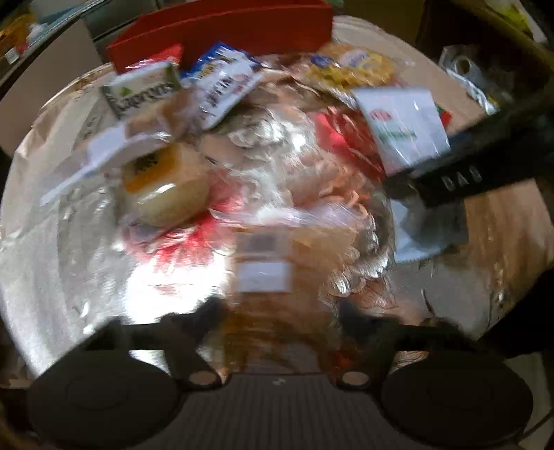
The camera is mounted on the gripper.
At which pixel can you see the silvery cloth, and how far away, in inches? <85, 242>, 6.7 in
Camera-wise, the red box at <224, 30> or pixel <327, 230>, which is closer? Pixel <327, 230>
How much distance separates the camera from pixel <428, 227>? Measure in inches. 6.0 in
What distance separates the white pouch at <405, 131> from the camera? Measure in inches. 6.5 in
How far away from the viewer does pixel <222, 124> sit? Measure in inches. 8.4 in
